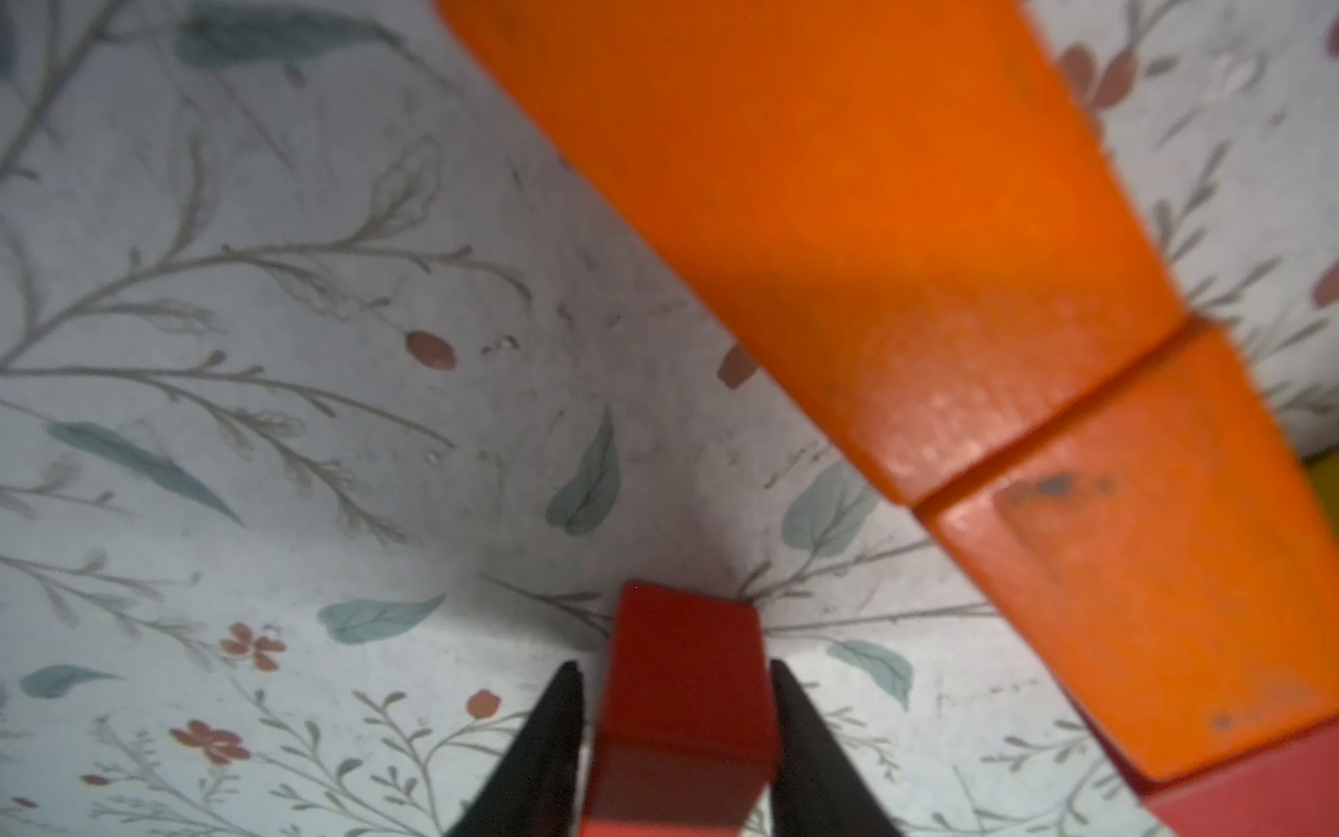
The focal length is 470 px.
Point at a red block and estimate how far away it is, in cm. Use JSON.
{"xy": [685, 730], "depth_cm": 7.0}
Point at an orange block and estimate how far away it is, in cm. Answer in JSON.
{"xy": [1146, 542], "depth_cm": 4.8}
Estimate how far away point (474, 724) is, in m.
0.115
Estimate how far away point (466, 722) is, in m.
0.116
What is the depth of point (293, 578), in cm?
9.8
